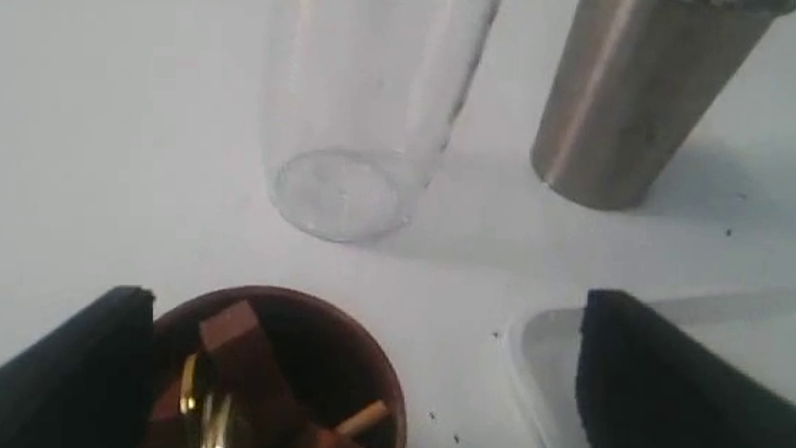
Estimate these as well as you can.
Operator: need to line up on the brown cup @ <335, 367>, how much each way
Robot: 0.3 in to the left, 2.0 in down
Operator: Quick check: fingertips to the brown cup @ <335, 367>, along the approach axis, how far?
Robot: approximately 2.2 in
